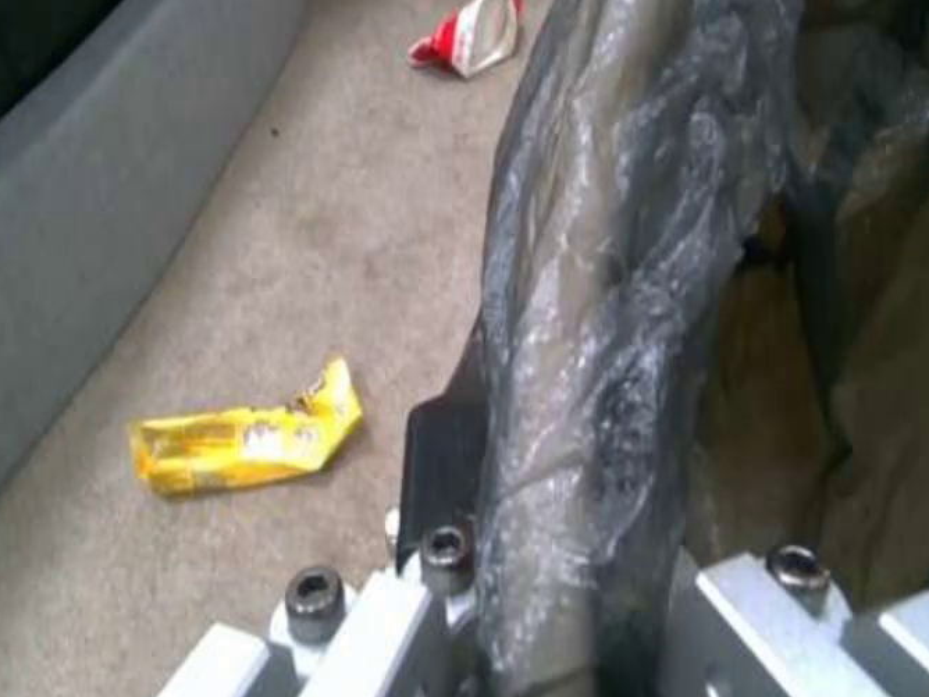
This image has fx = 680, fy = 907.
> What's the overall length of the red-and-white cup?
It's 142 mm long.
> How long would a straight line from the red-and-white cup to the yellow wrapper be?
Looks like 540 mm.
